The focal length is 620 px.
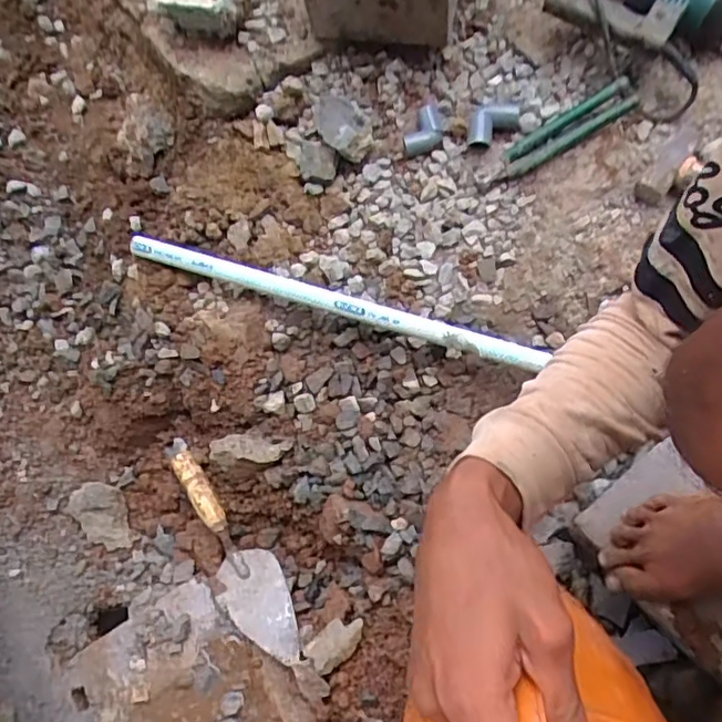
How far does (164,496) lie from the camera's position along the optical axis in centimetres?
87.2

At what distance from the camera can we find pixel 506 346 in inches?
30.24

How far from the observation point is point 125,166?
2.947 feet

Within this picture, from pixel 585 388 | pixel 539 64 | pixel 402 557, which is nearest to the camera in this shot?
pixel 585 388

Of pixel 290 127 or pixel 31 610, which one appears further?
pixel 290 127

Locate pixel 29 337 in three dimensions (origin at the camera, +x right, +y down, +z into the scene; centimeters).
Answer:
(-50.3, -3.6, 93.9)

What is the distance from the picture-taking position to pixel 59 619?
83.3 cm

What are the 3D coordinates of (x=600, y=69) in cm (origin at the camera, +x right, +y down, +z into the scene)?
(34.2, -41.7, 88.5)

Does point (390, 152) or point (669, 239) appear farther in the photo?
point (390, 152)

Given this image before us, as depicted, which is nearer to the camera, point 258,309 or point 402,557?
point 402,557

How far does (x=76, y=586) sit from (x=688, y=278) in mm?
834

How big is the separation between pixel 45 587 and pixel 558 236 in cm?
84.4

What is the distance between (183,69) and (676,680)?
1.001 meters

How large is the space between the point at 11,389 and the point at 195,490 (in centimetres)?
33.8

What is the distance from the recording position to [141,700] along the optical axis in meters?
0.774

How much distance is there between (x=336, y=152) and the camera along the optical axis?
2.919 ft

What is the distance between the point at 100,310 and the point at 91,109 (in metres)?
0.385

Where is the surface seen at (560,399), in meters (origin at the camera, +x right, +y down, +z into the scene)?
(0.119, 0.023, 0.368)

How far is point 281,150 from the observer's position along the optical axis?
91.3cm

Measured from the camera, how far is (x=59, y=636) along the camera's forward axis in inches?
32.59

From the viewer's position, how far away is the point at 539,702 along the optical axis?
0.878 feet

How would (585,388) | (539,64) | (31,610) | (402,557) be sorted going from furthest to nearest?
1. (539,64)
2. (31,610)
3. (402,557)
4. (585,388)

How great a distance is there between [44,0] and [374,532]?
3.824 feet
